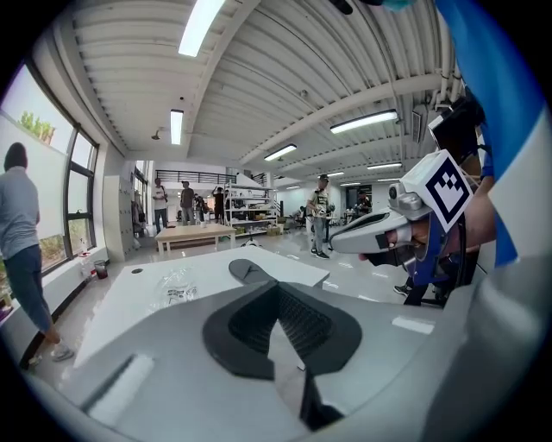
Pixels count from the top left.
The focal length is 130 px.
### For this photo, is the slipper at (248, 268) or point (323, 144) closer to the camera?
slipper at (248, 268)

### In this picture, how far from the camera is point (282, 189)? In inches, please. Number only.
245.0

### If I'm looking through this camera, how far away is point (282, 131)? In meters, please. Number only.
2.724

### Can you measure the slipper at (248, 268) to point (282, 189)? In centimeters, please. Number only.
597.8

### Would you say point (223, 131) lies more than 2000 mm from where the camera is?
Yes

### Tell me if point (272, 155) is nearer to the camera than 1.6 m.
No

